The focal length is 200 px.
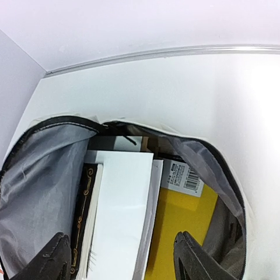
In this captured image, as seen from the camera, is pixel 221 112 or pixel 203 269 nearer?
pixel 203 269

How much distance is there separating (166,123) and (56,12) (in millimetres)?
396

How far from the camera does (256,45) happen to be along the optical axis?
359 mm

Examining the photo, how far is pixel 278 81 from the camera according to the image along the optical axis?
300 mm

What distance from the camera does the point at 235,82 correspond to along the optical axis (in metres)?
0.335

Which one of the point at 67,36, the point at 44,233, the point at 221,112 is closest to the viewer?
the point at 44,233

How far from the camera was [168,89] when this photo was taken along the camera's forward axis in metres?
0.389

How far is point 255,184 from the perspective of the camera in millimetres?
255

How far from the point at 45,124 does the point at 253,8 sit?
419mm

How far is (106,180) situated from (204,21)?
0.371 meters

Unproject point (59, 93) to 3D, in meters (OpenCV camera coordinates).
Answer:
(-0.236, -0.137, 0.548)

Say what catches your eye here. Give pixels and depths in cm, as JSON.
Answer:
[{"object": "barcode label", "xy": [184, 177], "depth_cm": 28.9}]

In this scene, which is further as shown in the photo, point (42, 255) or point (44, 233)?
point (44, 233)

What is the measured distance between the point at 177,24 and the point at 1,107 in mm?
581

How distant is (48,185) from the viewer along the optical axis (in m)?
0.217

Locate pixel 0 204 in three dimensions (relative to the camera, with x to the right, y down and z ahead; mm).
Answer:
(-183, 86, 211)

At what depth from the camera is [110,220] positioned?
20.8 centimetres

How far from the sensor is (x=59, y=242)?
0.074 metres
